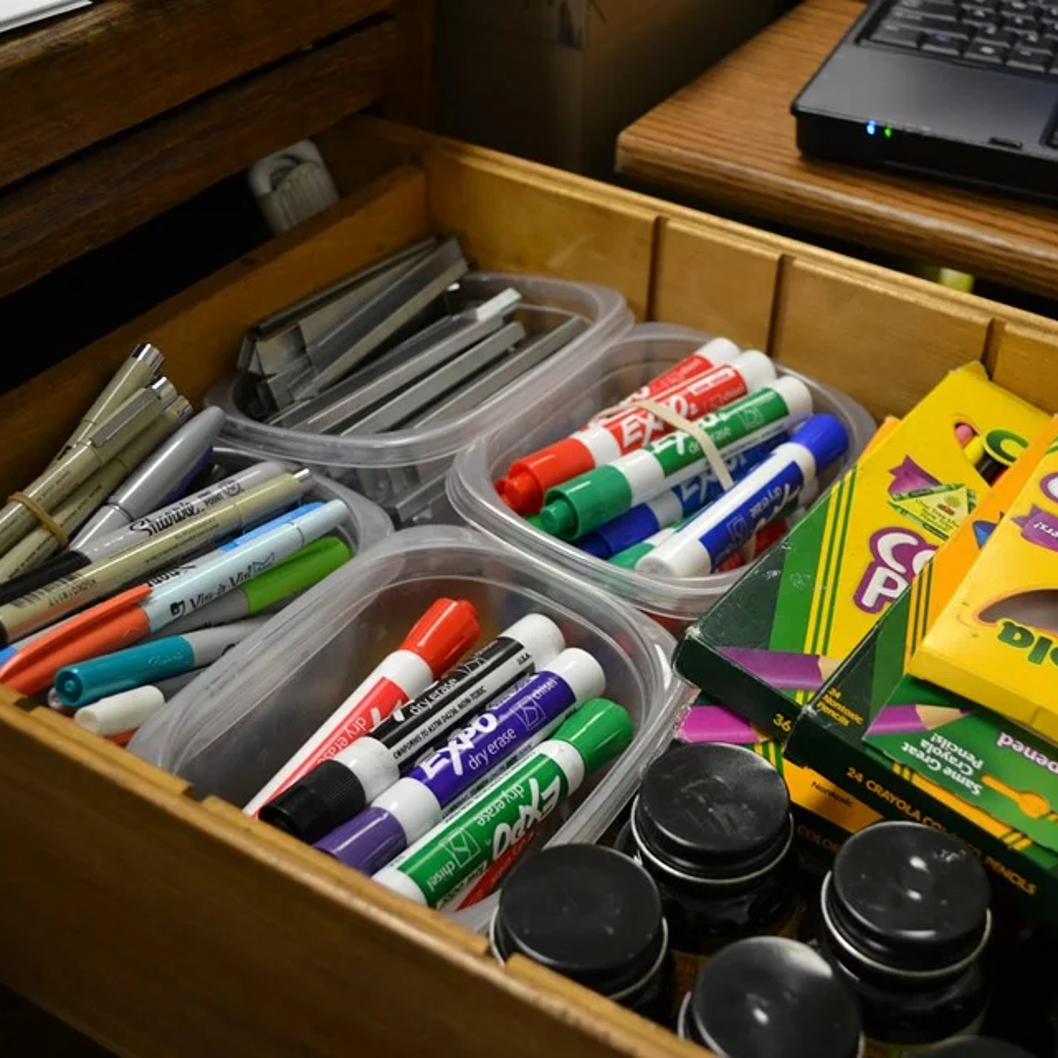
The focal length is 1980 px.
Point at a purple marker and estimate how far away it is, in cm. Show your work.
Location: (465, 764)
Endpoints: (339, 860), (597, 662)
Size in pixels = sqrt((597 - 339)^2 + (860 - 662)^2) = 325 px
True size: about 9.2 cm
Distance = focal length * true size / size in pixels = 1980 * 9.2 / 325 = 56.0 cm
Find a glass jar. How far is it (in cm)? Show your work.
Location: (718, 848)
Endpoints: (705, 743), (728, 941)
Size in pixels = sqrt((728 - 705)^2 + (941 - 743)^2) = 199 px
True size: about 4.9 cm
Distance = focal length * true size / size in pixels = 1980 * 4.9 / 199 = 48.8 cm
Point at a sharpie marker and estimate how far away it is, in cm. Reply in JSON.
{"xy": [114, 571], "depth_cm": 56.9}
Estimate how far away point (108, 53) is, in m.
0.567
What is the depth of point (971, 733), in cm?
50.5
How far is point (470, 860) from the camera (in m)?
0.531
